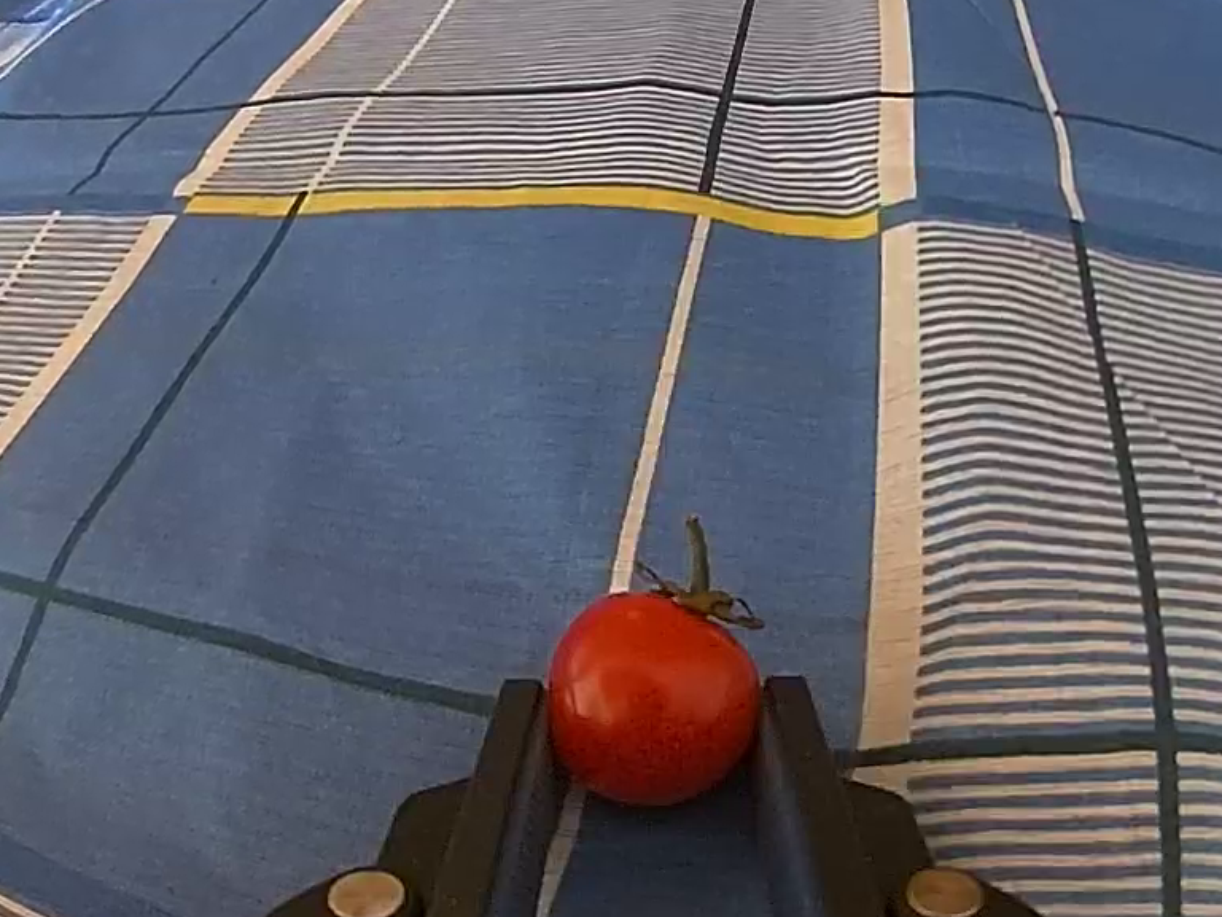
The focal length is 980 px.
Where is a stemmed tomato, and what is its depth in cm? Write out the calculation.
Location: (651, 712)
Edge pixels: (594, 602), (737, 766)
Size in pixels = √((737 - 594)² + (766 - 602)²) = 218 px
Real size ≈ 2.6 cm
Distance from the camera = focal length × real size / size in pixels = 980 × 2.6 / 218 = 11.7 cm
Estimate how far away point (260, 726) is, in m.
0.128
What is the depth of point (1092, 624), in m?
0.126
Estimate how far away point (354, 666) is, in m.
0.135
